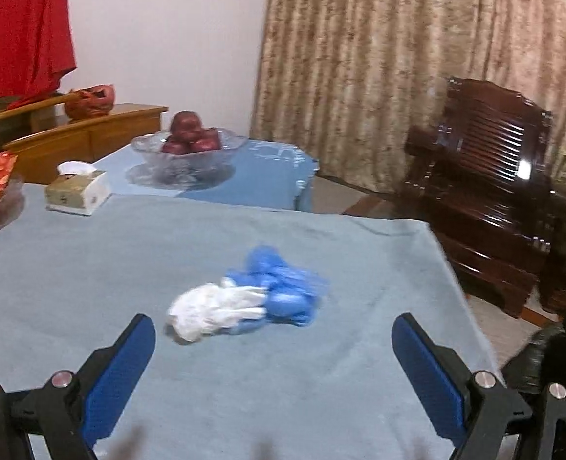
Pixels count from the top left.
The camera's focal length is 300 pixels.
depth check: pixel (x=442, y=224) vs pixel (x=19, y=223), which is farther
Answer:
pixel (x=442, y=224)
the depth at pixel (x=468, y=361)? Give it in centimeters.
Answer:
25.8
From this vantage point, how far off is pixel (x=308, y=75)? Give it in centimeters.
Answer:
214.0
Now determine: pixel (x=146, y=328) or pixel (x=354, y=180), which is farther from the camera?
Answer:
pixel (x=354, y=180)
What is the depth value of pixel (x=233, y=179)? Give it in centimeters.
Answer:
68.9
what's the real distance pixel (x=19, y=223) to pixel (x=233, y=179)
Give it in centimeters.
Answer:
49.1
